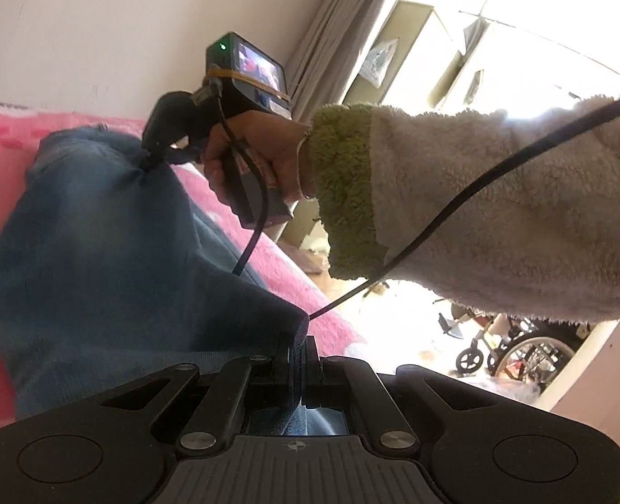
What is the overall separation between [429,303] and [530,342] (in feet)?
3.018

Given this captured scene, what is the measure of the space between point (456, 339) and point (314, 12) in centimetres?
189.1

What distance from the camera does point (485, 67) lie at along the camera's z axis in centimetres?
187.9

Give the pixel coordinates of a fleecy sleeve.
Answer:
[500,201]

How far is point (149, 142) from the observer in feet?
0.908

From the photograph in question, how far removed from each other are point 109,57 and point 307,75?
88.7 cm

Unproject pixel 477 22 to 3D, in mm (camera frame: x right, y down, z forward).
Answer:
(1181, -1613, 1748)

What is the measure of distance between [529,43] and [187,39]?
2.244 m

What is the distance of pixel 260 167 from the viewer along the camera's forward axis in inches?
10.00

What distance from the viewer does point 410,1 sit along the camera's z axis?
1456 millimetres

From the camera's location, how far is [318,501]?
4.4 cm

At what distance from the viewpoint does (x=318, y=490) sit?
0.046 meters

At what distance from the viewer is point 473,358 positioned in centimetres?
151.6

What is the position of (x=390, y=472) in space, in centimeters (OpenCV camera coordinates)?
(1.5, 3.9, 5.0)

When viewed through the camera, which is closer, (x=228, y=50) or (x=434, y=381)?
(x=434, y=381)

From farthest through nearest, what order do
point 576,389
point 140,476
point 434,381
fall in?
point 576,389 → point 434,381 → point 140,476

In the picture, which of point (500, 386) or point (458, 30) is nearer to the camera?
point (500, 386)

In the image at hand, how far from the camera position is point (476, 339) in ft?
5.097
